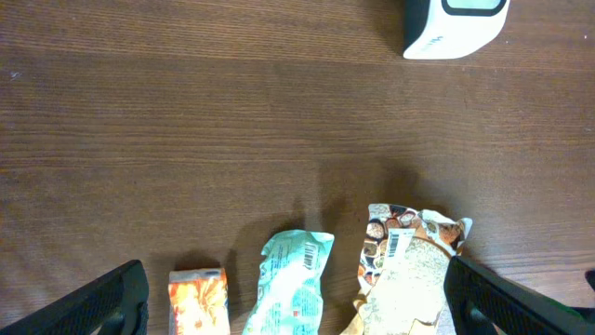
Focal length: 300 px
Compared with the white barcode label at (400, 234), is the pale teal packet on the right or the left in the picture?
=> left
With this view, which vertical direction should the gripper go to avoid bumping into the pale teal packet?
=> up
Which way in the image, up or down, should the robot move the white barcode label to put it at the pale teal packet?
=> down
